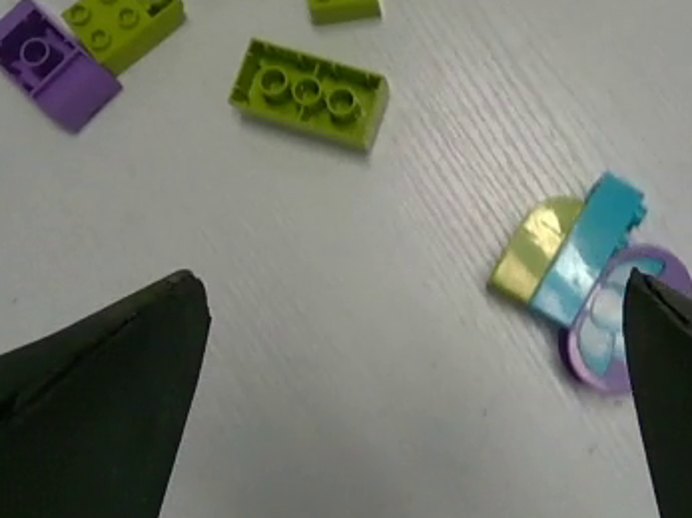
If a finger tracing straight across the picture must touch the lime-green lego located at column 334, row 102 before the teal-blue lego located at column 613, row 212, does it start from the right or left?

left

Which direction, right or left from the camera's perspective, does the lime-green lego located at column 334, row 102 travel if someone pushes it directly toward the teal-blue lego located at column 613, row 212?

right

